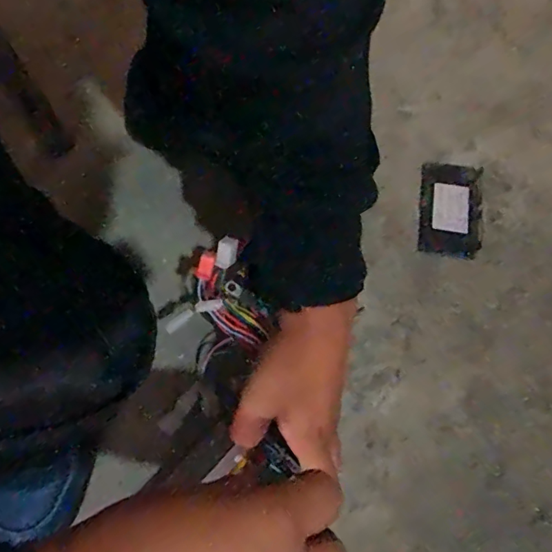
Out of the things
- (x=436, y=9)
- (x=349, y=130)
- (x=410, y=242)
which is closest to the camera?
(x=349, y=130)

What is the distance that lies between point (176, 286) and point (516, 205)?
0.403 meters

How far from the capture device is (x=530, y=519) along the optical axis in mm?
447

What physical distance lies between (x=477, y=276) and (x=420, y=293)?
7.1 centimetres

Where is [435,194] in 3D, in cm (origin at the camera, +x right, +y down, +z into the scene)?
(18.5, -9.4, 56.6)

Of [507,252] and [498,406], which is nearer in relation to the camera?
[498,406]

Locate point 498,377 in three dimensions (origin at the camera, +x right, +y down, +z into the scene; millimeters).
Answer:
(229, 104, 502)

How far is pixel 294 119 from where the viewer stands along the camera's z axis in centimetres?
34.0

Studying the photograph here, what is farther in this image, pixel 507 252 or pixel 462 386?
pixel 507 252

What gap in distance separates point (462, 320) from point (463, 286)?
4.0 cm

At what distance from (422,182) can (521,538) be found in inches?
14.70

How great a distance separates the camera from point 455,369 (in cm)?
50.2

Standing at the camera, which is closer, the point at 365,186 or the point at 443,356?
the point at 365,186

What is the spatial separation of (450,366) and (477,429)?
0.212ft

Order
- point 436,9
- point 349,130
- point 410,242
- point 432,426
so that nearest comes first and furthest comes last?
point 349,130
point 432,426
point 410,242
point 436,9

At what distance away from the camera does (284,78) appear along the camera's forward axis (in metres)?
0.333

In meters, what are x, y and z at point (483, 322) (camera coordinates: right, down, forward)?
(0.224, 0.050, 0.526)

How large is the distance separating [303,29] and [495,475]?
422mm

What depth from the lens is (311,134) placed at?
339 millimetres

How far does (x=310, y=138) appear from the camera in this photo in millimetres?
340

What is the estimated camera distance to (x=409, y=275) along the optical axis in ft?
1.771

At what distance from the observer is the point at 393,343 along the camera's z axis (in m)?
0.507

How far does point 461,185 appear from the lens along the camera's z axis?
0.572 meters
